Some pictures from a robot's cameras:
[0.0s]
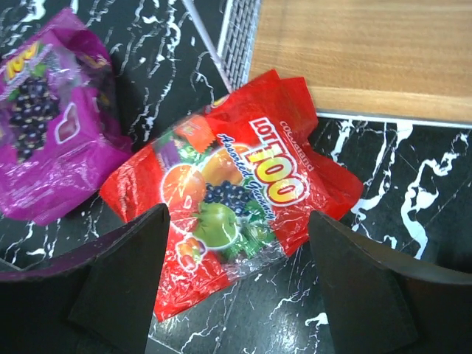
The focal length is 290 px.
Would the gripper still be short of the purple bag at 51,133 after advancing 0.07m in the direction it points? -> Yes.
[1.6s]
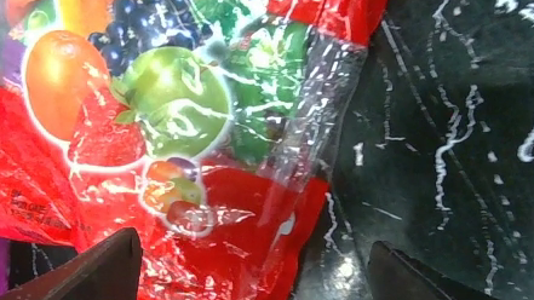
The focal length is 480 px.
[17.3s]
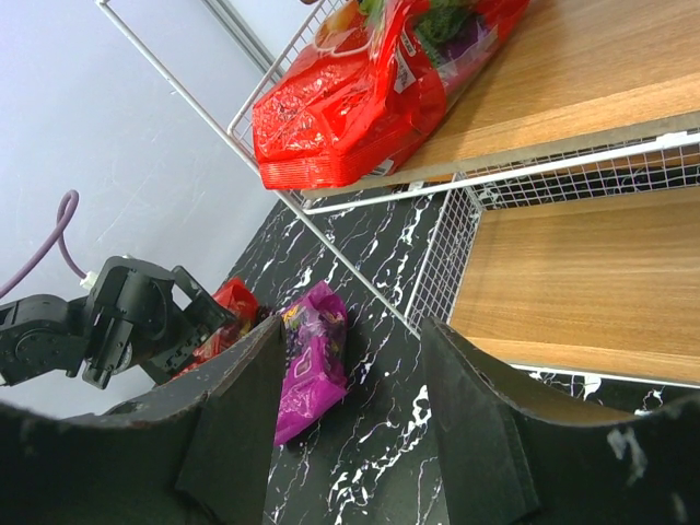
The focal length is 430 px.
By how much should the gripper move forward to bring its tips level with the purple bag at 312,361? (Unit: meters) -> 0.147
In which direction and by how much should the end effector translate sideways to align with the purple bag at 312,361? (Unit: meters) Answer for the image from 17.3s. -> 0.045 left
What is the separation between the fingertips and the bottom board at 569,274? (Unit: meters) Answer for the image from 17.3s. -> 0.336
